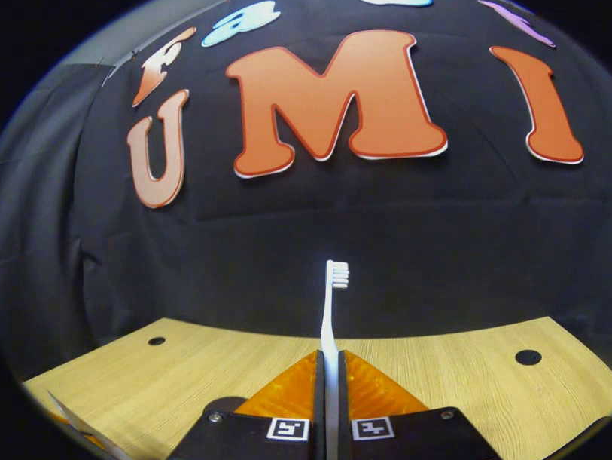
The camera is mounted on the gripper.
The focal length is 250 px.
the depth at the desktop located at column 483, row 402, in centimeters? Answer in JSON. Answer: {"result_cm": 17.4}
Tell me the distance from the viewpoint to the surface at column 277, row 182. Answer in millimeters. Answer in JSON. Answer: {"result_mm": 398}
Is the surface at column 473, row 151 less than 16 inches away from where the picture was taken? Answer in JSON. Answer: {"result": true}
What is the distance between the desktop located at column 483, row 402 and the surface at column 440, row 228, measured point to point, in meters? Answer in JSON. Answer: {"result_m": 0.314}
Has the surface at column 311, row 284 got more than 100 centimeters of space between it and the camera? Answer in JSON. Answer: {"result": false}
